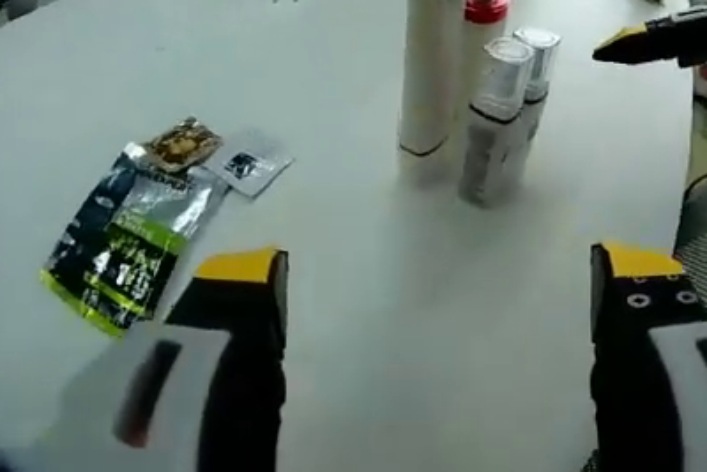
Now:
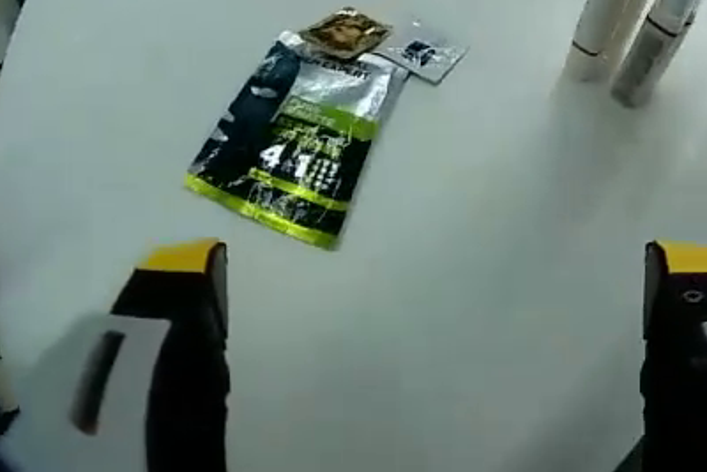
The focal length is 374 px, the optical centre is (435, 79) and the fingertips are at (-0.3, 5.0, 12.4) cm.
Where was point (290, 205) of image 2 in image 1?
[111, 309]
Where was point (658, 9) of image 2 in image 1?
[482, 93]
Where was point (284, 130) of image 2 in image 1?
[112, 239]
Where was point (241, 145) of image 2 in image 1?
[81, 250]
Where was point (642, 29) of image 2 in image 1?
[470, 118]
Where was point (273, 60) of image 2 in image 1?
[116, 172]
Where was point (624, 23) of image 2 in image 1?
[457, 113]
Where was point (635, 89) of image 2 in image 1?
[481, 187]
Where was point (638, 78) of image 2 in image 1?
[481, 175]
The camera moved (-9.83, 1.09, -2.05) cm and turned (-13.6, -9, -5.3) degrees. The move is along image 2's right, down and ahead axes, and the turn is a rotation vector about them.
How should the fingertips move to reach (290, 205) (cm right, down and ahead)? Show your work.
Same point in image 1: (111, 309)
Lens distortion: too large to triangulate
Depth by eye ~ 20.8 cm
Right of the camera ~ -8.9 cm
Down from the camera ~ 7.7 cm
From the fingertips = (right, down, depth) - fingertips = (-8.9, 7.7, 20.8) - (-0.3, 5.0, 12.4) = (-8.6, 2.7, 8.4) cm
Is that point where the fingertips would close? no
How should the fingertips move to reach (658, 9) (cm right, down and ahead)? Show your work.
Same point in image 1: (482, 93)
Lens distortion: too large to triangulate
Depth by eye ~ 23.3 cm
Right of the camera ~ 16.1 cm
Down from the camera ~ -5.1 cm
From the fingertips = (right, down, depth) - fingertips = (16.1, -5.1, 23.3) - (-0.3, 5.0, 12.4) = (16.4, -10.1, 10.9) cm
Is that point where the fingertips would close? no
